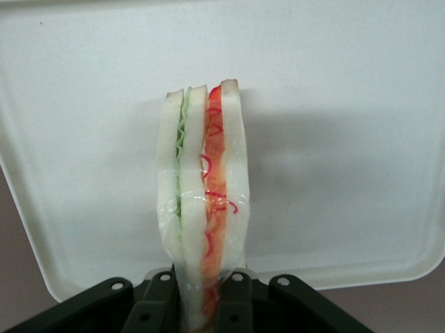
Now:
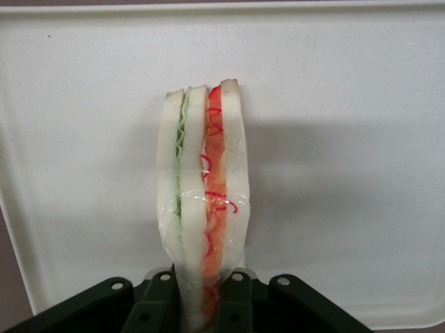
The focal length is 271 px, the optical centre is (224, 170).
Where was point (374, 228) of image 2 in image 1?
[358, 189]
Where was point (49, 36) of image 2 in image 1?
[41, 23]
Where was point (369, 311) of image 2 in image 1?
[359, 269]
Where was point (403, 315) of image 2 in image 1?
[391, 270]
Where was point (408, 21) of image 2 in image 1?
out of view
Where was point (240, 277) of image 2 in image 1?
on the gripper
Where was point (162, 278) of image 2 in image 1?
on the gripper
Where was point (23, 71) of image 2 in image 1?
[19, 59]
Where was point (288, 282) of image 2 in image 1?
on the gripper
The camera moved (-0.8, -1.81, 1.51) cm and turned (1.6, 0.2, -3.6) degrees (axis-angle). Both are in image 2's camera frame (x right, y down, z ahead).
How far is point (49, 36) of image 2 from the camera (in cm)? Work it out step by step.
Same point in image 1: (41, 23)
Lens distortion: small
With the camera's turn undone = (41, 23) rotated by (-1.6, -0.2, 3.6) degrees = (52, 21)
Disparity in y = 21 - 36 = -15 px
Pixels from centre = 21 - 170 = -149 px
Depth = (focal length × move down - pixels from centre × move ahead) / disparity = (271 × (-1.81) - (-149) × 1.51) / (-15) = (-490.51 - (-224.99)) / (-15) = -265.52 / (-15) = 17.7 cm
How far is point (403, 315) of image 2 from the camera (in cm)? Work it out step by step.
Same point in image 1: (391, 270)
Lens distortion: small
With the camera's turn undone = (391, 270) rotated by (-1.6, -0.2, 3.6) degrees = (385, 289)
Disparity in y = 289 - 315 = -26 px
Pixels from centre = 289 - 170 = 119 px
Depth = (focal length × move down - pixels from centre × move ahead) / disparity = (271 × (-1.81) - 119 × 1.51) / (-26) = (-490.51 - 179.69) / (-26) = -670.2 / (-26) = 25.8 cm
